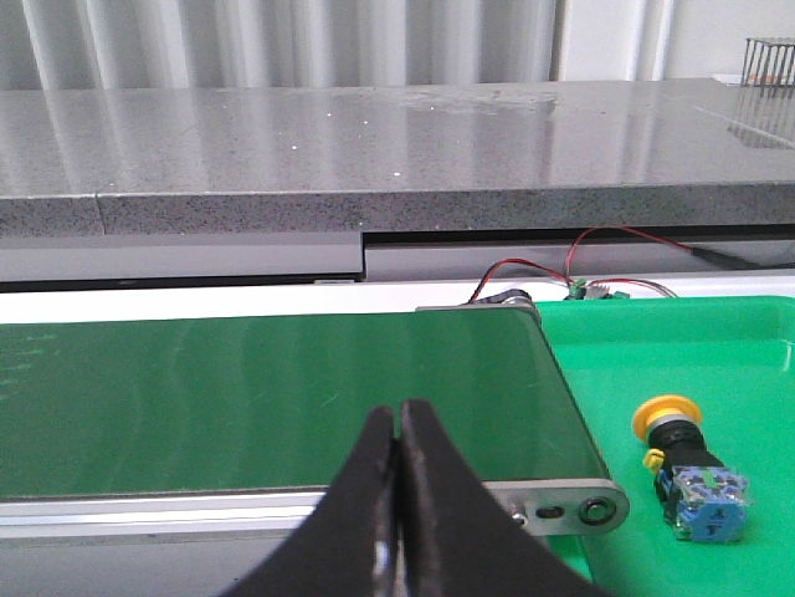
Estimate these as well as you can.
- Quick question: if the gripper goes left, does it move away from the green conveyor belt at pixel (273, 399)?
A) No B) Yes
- A) No
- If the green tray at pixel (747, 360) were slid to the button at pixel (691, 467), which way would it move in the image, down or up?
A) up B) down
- B) down
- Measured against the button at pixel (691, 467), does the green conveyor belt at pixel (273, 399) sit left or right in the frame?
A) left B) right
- A) left
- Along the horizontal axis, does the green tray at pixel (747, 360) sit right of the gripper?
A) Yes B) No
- A) Yes
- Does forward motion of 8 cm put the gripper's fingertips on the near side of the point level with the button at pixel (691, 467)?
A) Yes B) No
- A) Yes
